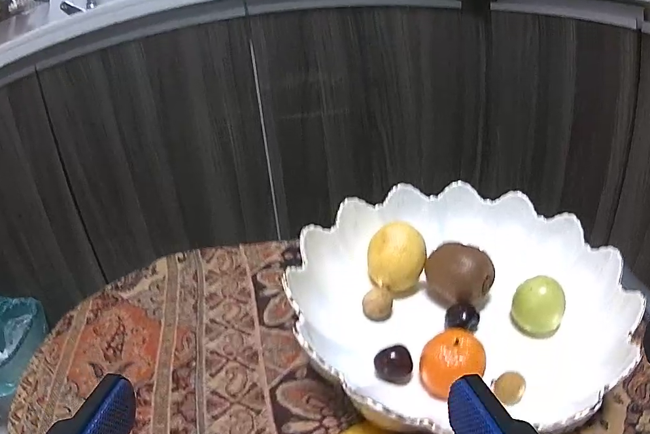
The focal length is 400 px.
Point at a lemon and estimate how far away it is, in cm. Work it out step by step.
Pixel: (395, 247)
Edges: (382, 287), (409, 225)
Apparent span = √((409 − 382)² + (287 − 225)²) = 68 px
Actual span ≈ 5.9 cm
Depth = focal length × actual span / apparent span = 400 × 5.9 / 68 = 34.7 cm
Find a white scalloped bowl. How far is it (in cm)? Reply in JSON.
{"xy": [570, 368], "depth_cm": 24.8}
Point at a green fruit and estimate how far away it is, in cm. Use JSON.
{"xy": [537, 309], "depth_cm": 27.2}
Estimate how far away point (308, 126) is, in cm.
70.0
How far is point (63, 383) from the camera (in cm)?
30.3
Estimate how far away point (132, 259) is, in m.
0.810
